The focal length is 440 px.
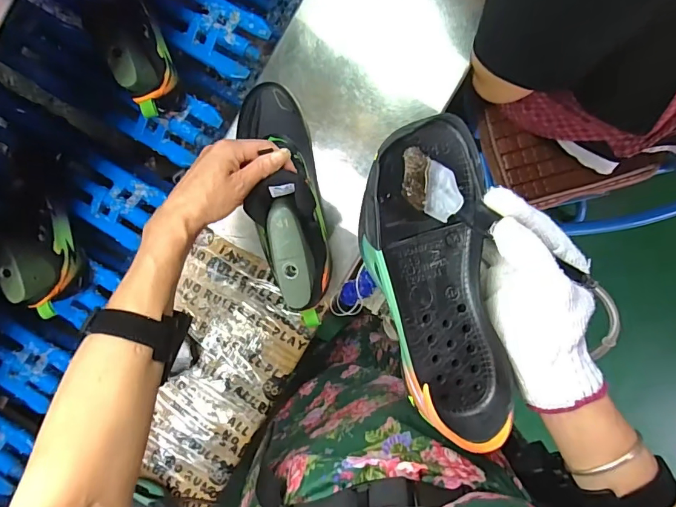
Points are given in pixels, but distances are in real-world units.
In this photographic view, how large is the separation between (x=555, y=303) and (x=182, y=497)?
0.558 metres

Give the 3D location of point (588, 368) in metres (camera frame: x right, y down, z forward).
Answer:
(0.182, 0.084, 0.318)

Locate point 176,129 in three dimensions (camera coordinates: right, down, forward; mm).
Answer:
(-226, -173, 611)

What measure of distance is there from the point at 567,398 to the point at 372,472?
0.157 metres

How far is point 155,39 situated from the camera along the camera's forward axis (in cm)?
55.2

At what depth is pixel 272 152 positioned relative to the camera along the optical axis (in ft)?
1.397

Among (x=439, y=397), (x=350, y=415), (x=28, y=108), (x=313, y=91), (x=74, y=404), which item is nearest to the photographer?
(x=74, y=404)

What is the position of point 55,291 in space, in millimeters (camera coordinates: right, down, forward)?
(-361, 48, 559)

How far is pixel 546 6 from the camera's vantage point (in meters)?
0.445

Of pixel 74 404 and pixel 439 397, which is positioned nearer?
pixel 74 404

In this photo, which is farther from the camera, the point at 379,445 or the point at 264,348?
the point at 264,348

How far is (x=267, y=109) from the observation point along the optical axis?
1.756 ft

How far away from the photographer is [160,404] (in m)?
0.600

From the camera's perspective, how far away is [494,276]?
0.363 m

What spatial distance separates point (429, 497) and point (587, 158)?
0.556 m

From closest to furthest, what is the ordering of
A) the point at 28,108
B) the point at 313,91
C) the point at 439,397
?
the point at 439,397 < the point at 313,91 < the point at 28,108

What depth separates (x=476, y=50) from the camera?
55.0 cm

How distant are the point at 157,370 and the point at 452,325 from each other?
0.234 m

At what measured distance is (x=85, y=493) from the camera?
27.5 centimetres

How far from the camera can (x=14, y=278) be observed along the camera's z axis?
1.694 ft

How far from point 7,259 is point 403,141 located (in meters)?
0.487

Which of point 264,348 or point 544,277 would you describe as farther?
point 264,348

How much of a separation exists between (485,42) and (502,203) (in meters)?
0.318
